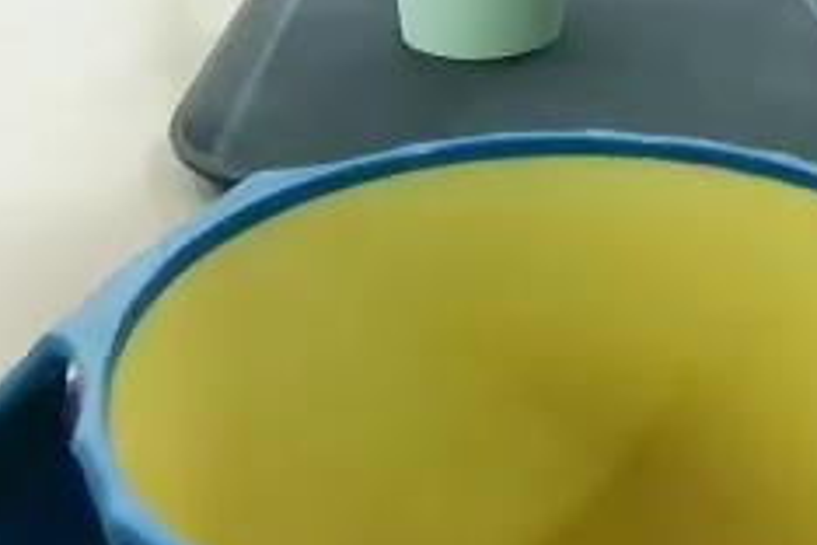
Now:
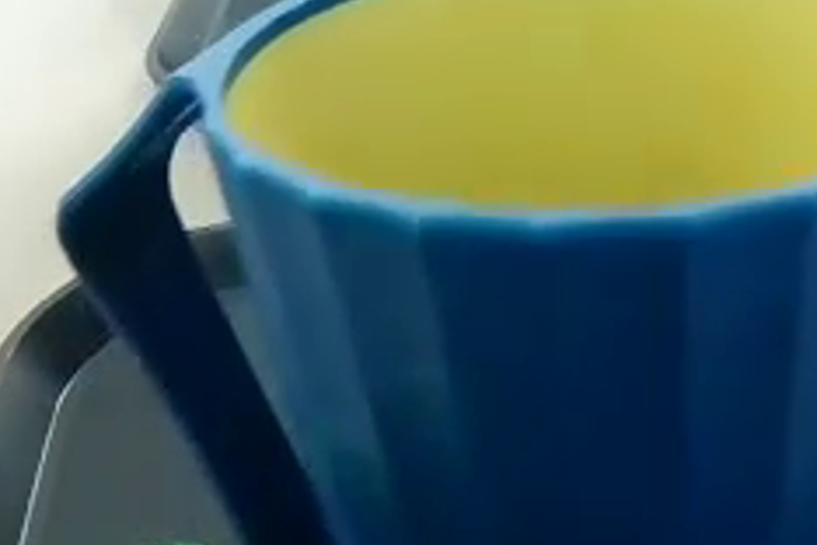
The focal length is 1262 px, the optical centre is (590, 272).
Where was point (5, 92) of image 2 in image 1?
[24, 145]
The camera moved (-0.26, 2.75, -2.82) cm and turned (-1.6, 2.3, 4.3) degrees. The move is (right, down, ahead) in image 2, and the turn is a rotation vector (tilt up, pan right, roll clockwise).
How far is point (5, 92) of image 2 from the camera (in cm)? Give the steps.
Same point in image 1: (24, 145)
Lens distortion: too large to triangulate
Depth by eye ≈ 45.2 cm
